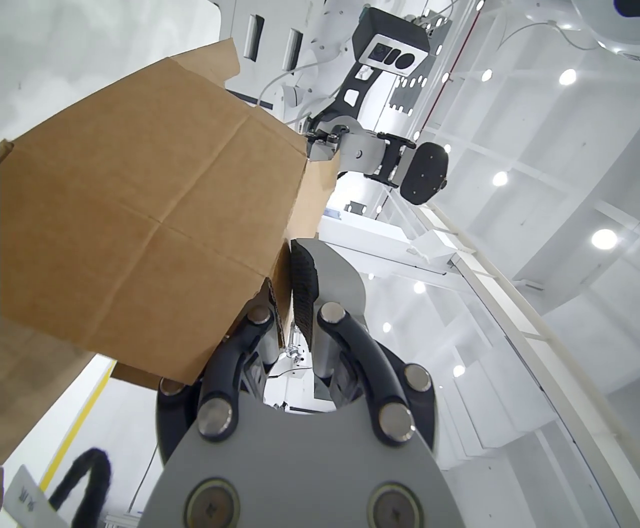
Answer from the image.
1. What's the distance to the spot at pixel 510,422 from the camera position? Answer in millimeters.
3338
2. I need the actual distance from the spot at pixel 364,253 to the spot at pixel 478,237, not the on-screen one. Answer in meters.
2.594
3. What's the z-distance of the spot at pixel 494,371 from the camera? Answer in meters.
3.636
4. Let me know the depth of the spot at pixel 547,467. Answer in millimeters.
3250
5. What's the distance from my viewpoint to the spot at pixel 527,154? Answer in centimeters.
441.7
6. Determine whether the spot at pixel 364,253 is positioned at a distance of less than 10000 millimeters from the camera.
Yes
